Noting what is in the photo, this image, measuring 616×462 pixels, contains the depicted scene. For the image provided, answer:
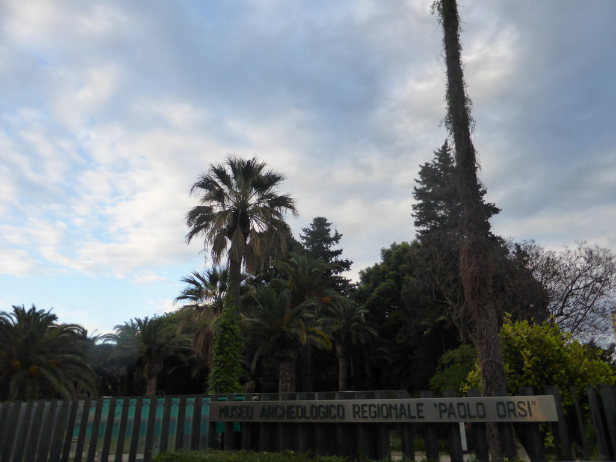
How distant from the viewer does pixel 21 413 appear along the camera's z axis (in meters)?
11.1

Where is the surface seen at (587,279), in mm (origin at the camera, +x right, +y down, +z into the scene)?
(16002, 2773, 27609)

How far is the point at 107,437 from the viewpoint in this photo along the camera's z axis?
9.64 m

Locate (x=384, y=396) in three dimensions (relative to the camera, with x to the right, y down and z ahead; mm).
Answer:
(1111, 2420, 7039)

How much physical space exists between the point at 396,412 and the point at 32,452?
8575mm

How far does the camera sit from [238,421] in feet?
28.1

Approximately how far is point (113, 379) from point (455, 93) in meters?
36.6

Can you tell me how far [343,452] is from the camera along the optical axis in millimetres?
7137

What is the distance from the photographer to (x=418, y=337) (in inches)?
1524

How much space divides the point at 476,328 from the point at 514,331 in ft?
4.93

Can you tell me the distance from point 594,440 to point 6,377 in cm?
2313

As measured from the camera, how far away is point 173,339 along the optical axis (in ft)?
107

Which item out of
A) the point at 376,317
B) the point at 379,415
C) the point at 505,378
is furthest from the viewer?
the point at 376,317

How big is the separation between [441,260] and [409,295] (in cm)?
669

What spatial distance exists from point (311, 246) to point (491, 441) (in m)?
48.0

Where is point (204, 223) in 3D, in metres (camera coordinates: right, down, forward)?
(-4.30, -0.31, 20.09)

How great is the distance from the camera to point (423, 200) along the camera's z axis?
43062mm

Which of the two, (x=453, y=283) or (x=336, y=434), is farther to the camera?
(x=453, y=283)

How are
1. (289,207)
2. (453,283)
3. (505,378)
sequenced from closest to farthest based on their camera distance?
(505,378), (289,207), (453,283)

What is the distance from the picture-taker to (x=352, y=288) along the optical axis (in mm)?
49844

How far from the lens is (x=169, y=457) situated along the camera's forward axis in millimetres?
7027

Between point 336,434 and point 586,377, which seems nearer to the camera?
point 336,434
